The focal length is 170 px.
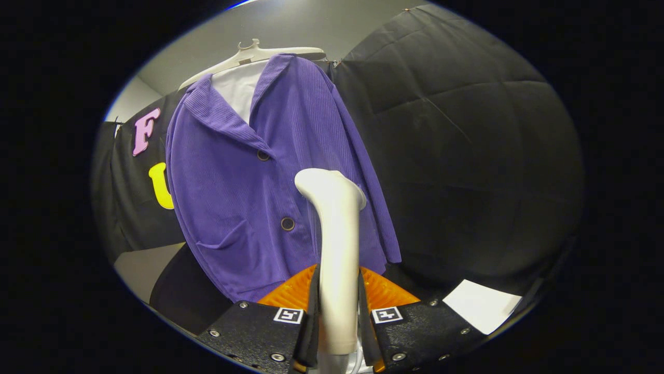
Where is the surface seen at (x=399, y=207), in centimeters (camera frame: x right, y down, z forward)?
(29.8, 7.5, 77.3)

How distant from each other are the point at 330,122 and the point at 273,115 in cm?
9.5

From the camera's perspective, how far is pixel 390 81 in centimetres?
56.9

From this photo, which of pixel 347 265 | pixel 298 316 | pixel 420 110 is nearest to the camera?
pixel 298 316

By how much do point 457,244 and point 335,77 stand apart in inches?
50.37

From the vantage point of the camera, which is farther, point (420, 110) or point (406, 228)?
point (406, 228)

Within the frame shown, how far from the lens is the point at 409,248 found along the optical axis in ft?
2.54

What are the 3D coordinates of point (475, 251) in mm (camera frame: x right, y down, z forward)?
(541, 260, 462)

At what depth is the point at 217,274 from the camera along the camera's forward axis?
0.22 m

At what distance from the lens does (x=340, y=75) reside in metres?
0.84

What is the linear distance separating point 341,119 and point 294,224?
21.0 centimetres

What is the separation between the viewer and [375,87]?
2.136ft

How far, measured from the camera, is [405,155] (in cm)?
66.3

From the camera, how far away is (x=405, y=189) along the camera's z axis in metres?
0.72

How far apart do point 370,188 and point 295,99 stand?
216 millimetres

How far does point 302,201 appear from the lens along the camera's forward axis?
0.25 meters

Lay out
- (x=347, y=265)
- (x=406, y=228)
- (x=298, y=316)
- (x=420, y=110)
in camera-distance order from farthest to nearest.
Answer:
1. (x=406, y=228)
2. (x=420, y=110)
3. (x=347, y=265)
4. (x=298, y=316)

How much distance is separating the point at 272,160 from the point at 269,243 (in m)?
0.15

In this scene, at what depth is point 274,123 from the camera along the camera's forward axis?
23.9 cm

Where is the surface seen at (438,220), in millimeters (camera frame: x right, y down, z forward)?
(412, 125, 598)

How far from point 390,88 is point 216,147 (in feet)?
2.38

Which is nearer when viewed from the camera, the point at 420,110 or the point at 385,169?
the point at 420,110

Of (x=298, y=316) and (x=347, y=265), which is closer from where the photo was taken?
(x=298, y=316)
